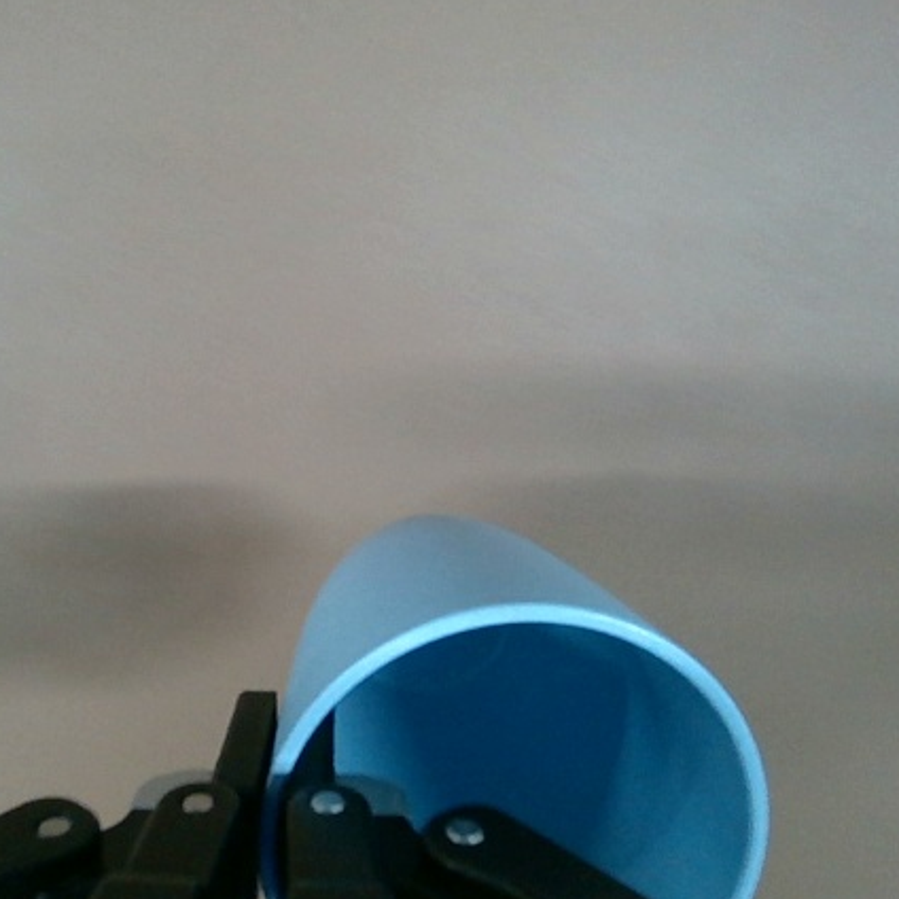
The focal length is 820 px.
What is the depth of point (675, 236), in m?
0.338
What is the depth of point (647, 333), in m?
0.344
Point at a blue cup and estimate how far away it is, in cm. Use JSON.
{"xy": [482, 677], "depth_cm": 25.1}
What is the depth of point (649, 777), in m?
0.174
